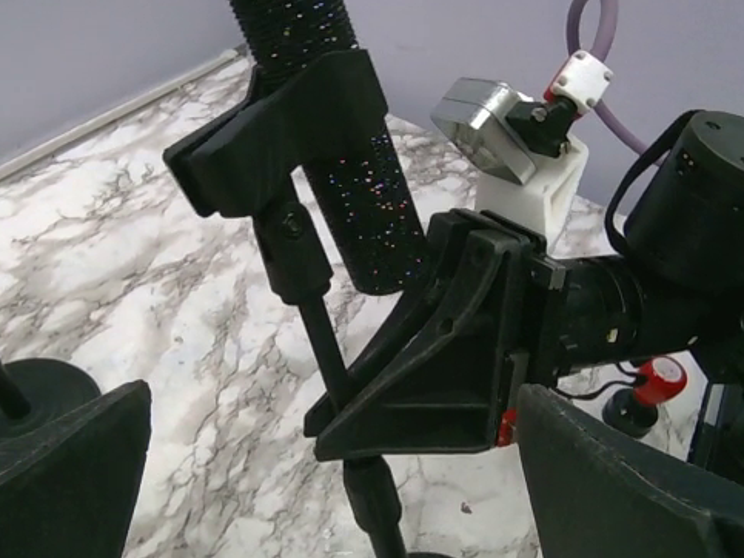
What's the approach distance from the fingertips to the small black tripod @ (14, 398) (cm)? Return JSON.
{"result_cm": 14.6}
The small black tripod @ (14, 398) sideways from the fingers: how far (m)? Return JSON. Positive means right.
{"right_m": -0.235}
